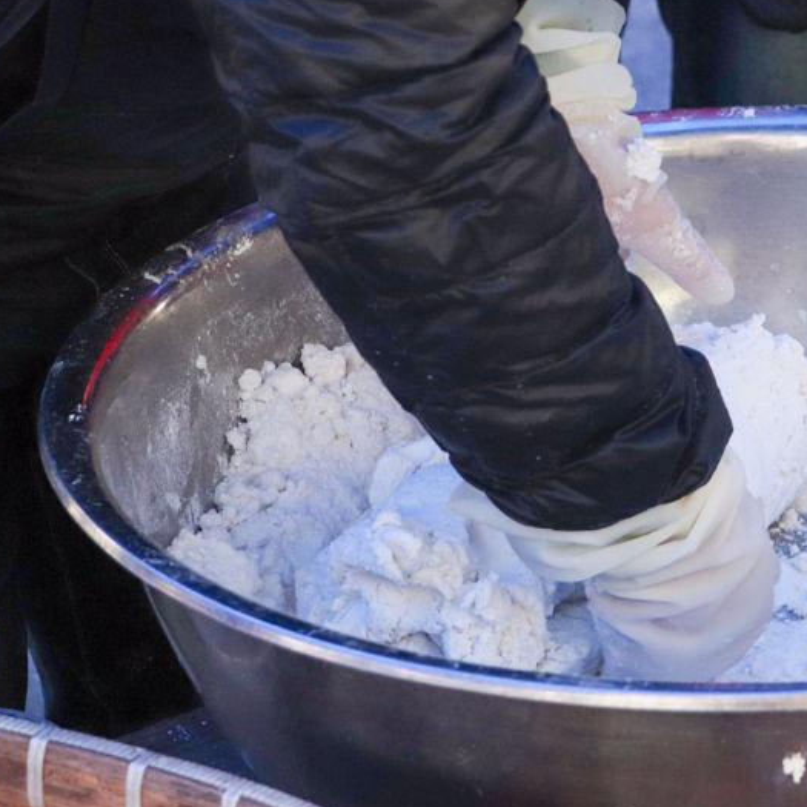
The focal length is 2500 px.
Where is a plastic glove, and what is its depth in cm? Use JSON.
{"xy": [611, 131], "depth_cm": 125.9}
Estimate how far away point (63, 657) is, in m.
1.528
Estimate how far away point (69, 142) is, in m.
1.259
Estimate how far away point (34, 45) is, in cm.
118.5
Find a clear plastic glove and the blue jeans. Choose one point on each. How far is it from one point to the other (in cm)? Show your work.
Clear plastic glove: at (661, 575), depth ≈ 111.3 cm
Blue jeans: at (769, 51), depth ≈ 183.1 cm
Gap across the image ≈ 31.5 cm
Depth gap = 183.1 - 111.3 = 71.8 cm
Straight-line distance = √(gap across the image² + depth gap²) = √(31.5² + 71.8²) = 78.4 cm
